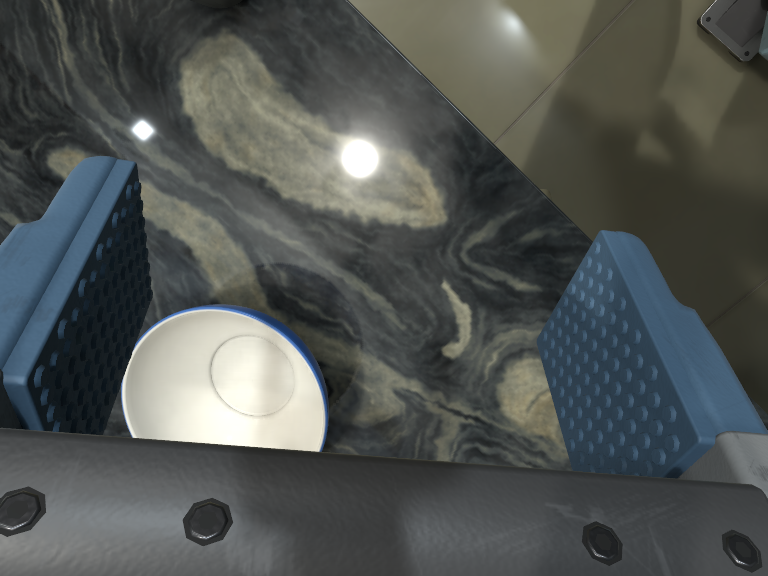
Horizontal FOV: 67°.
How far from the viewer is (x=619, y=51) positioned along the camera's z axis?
1.143 meters

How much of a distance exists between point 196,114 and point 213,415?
23.1 centimetres

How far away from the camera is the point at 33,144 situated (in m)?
0.446

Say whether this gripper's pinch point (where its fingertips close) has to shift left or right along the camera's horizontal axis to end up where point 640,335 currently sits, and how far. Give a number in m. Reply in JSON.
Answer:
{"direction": "right", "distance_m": 0.051}

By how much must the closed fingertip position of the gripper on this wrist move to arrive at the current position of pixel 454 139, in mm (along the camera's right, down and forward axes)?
(52, -97, 270)

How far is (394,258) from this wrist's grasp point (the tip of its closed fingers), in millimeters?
298

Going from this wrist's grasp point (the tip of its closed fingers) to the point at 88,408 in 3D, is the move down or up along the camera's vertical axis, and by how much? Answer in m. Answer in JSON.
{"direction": "down", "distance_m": 0.026}

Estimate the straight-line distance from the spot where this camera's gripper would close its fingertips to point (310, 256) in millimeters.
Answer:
311

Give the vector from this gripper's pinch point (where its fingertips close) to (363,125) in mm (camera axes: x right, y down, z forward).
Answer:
(-11, -108, 276)

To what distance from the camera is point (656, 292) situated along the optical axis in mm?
112

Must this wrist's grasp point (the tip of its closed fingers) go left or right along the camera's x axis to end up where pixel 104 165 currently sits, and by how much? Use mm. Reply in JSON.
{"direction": "left", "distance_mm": 47}

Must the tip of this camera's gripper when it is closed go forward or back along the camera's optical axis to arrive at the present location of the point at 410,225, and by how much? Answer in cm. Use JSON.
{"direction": "forward", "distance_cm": 29.0}

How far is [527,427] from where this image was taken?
44.8 cm

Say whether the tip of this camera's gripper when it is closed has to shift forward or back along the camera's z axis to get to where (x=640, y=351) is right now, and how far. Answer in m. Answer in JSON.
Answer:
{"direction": "back", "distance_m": 0.025}

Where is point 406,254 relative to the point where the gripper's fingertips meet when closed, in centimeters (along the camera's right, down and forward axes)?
(2.0, -1.9, 29.5)

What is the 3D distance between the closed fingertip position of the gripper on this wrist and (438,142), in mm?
291

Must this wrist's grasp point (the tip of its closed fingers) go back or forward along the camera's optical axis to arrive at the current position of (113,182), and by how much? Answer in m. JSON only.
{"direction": "back", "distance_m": 0.027}

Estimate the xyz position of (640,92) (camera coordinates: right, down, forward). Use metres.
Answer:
(0.509, -0.388, 1.156)

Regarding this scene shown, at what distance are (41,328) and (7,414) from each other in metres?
0.012

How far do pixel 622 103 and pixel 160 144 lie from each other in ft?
3.315
